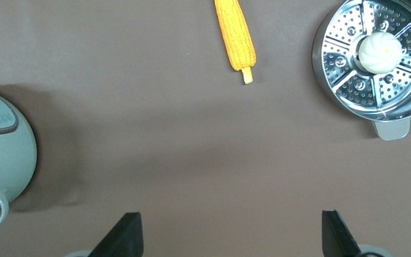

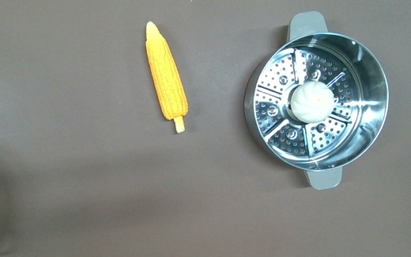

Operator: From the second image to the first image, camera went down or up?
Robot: Down
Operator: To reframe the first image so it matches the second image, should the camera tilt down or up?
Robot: Up
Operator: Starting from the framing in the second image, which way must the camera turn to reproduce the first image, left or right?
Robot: Left
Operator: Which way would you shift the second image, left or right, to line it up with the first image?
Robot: Right
